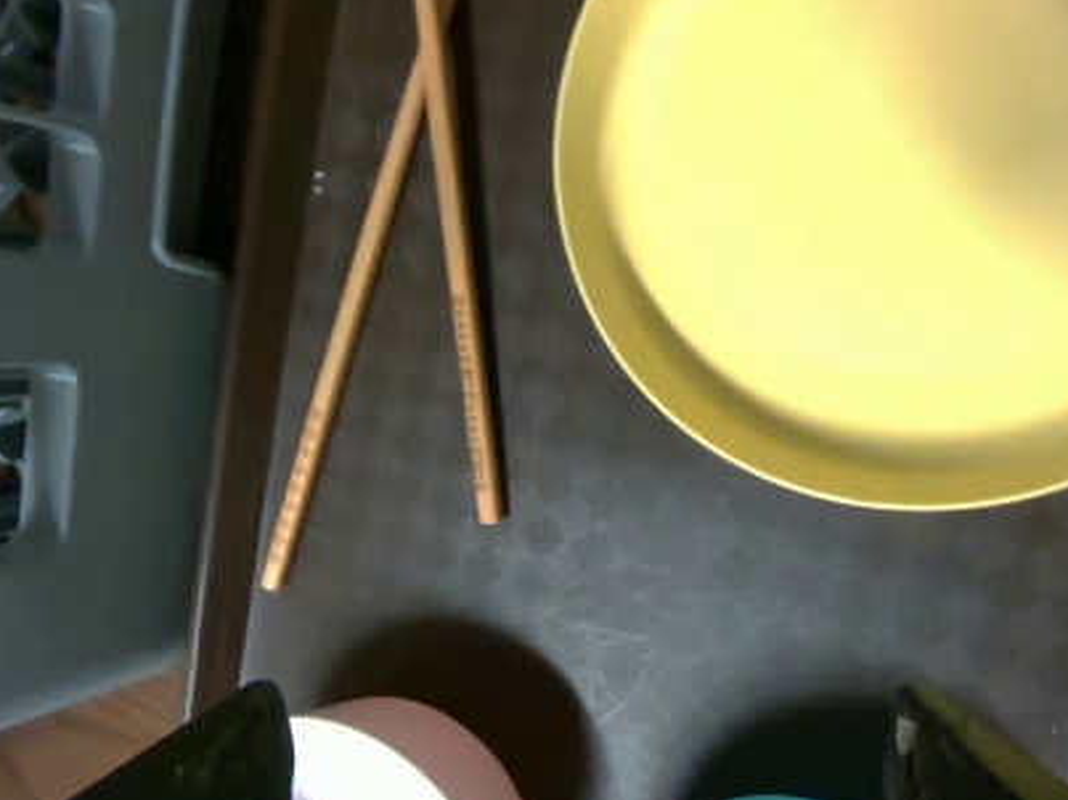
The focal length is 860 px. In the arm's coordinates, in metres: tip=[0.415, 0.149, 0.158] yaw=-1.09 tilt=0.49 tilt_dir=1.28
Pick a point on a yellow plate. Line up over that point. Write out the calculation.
Yellow plate: at (965, 205)
Going straight down, the gripper lands at: (783, 515)
Error right in the picture ≈ 0.044 m
Error up in the picture ≈ 0.084 m
Picture right, in the arm's axes = (cos(yaw), sin(yaw)) = (cos(-1.09), sin(-1.09)) = (0.462, -0.887)
Picture up, in the arm's axes = (-sin(yaw), cos(yaw)) = (0.887, 0.462)
Move = error right * picture right + error up * picture up = 0.044 * (0.462, -0.887) + 0.084 * (0.887, 0.462) = (0.095, 0.000) m
Goal = tip + move = (0.415, 0.149) + (0.095, 0.000) = (0.510, 0.149) m
Length of the move = sqrt(0.095^2 + 0.000^2) = 0.095 m
Lined up already (within 0.02 m)? 0.095 >= 0.02, so no
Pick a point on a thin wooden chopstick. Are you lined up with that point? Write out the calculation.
Thin wooden chopstick: at (406, 131)
Going straight down, the gripper lands at: (783, 515)
Error right in the picture ≈ -0.120 m
Error up in the picture ≈ 0.117 m
Picture right, in the arm's axes = (cos(yaw), sin(yaw)) = (cos(-1.09), sin(-1.09)) = (0.462, -0.887)
Picture up, in the arm's axes = (-sin(yaw), cos(yaw)) = (0.887, 0.462)
Move = error right * picture right + error up * picture up = -0.120 * (0.462, -0.887) + 0.117 * (0.887, 0.462) = (0.048, 0.160) m
Goal = tip + move = (0.415, 0.149) + (0.048, 0.160) = (0.463, 0.309) m
Length of the move = sqrt(0.048^2 + 0.160^2) = 0.167 m
Lined up (within 0.02 m)? 0.167 >= 0.02, so no
